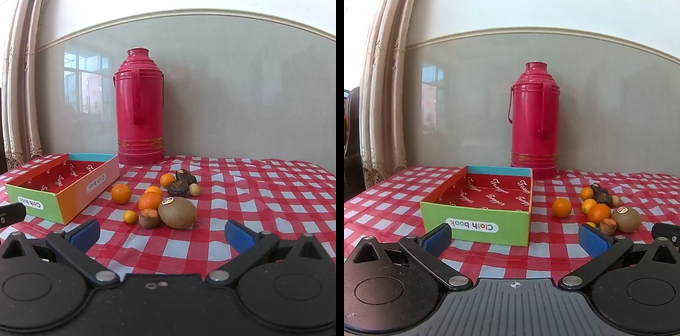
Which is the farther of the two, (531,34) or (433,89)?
(433,89)

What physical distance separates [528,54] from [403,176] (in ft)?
1.98

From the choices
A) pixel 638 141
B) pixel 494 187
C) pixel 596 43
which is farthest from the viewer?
pixel 638 141

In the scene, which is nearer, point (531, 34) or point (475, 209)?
point (475, 209)

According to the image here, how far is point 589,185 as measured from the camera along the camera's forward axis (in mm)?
511

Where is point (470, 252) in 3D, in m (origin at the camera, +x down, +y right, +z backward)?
(0.113, -0.057, -0.239)

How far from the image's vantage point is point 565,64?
0.60 meters

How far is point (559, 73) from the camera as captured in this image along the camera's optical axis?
0.62 meters

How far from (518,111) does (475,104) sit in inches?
8.61

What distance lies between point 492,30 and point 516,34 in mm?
93

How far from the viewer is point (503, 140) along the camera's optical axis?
0.69 metres

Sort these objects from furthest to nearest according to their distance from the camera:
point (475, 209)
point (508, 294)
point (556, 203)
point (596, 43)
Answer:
1. point (596, 43)
2. point (556, 203)
3. point (475, 209)
4. point (508, 294)

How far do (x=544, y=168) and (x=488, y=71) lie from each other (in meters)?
0.41

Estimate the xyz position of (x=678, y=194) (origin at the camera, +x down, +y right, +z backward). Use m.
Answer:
(0.071, 0.503, -0.420)

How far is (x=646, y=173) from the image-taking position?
0.64m

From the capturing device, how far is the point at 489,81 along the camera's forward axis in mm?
651

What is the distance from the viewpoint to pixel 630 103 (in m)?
0.60

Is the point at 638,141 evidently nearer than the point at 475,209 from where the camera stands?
No

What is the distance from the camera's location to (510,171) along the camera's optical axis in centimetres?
46.6

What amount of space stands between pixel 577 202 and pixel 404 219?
358 millimetres

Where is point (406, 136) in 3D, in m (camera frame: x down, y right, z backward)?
(-0.141, -0.448, -0.730)

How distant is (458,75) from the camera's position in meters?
0.66

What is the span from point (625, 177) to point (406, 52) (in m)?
1.02
